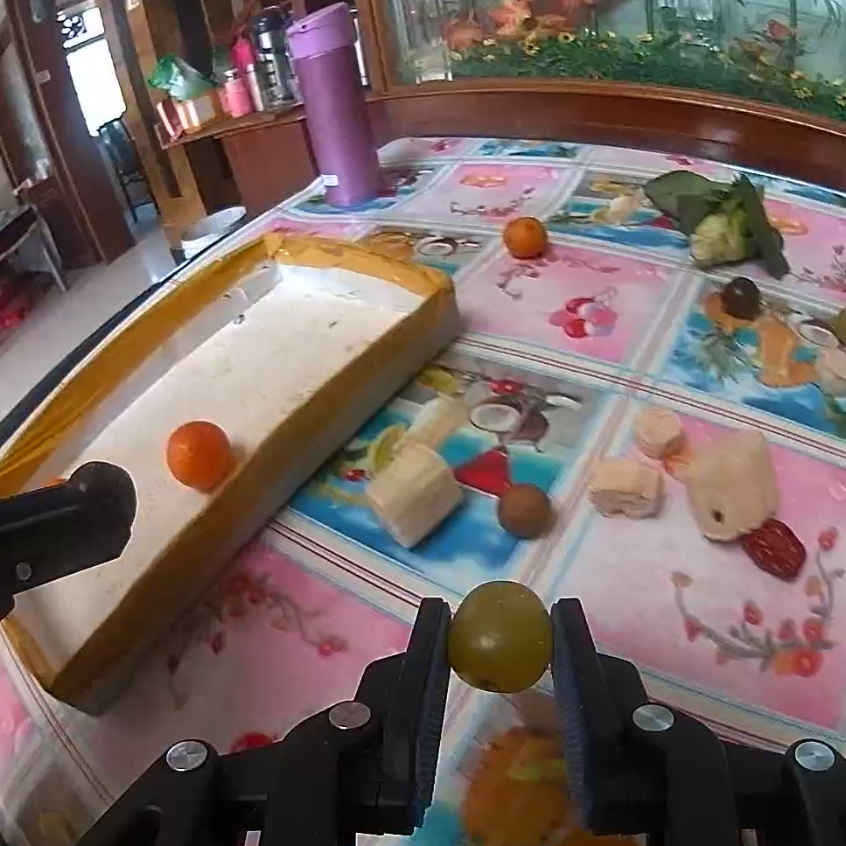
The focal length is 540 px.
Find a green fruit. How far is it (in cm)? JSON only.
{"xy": [499, 631], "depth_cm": 11.0}
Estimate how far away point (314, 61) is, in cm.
38.1
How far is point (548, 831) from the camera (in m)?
0.144
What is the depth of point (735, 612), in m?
0.186
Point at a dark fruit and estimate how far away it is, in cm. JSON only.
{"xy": [772, 544], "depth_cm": 18.5}
